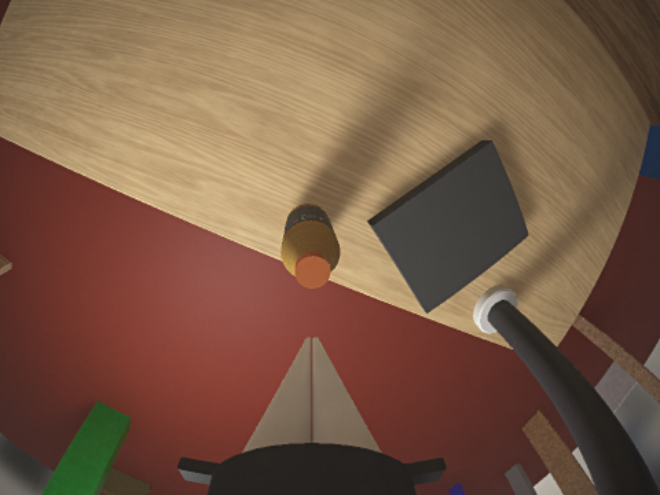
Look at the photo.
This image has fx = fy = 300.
[request] Quick one: the box located at <453, 226> nearer the lens than the bottle located at <311, 245>? (yes/no)
[reply] no
[request] Pixel <169, 436> — depth? Report lengths in centimetres.
[reply] 149.2 centimetres
[request] Does the camera see pixel <145, 321> at a greater distance than pixel <59, 46>? (yes/no)
[reply] yes
[request] Range to pixel <235, 222>? Report lengths in centimetres.
[reply] 39.0 centimetres
[request] Depth of pixel <591, 202> minus depth of pixel <450, 110>? Report lengths in centimetres.
[reply] 7.2 centimetres
